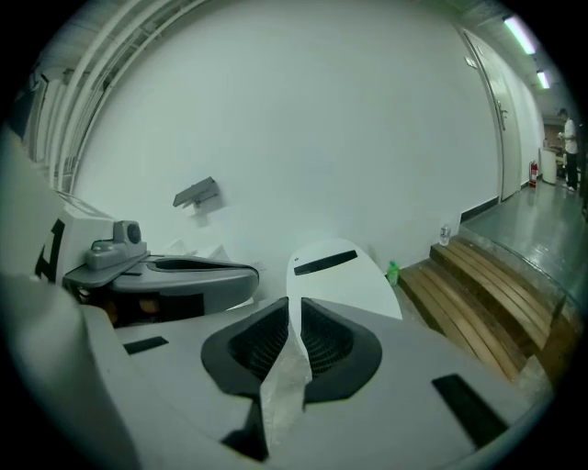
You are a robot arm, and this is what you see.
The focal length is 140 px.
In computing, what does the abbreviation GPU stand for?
Graphics processing unit
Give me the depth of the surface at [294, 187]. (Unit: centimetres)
70.8
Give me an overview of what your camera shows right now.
The view is a round fisheye image of an indoor space with a large plain white wall. Grey and white equipment with black parts fills the foreground, and wooden steps on the right lead up to a shiny floor. Further back on the right there is a door, a corridor with ceiling lights and a person standing.
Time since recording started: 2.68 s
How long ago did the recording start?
2.68 seconds
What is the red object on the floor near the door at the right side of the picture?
A fire extinguisher
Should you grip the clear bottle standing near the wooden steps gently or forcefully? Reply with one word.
Gently
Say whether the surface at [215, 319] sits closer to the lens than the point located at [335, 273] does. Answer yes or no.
yes
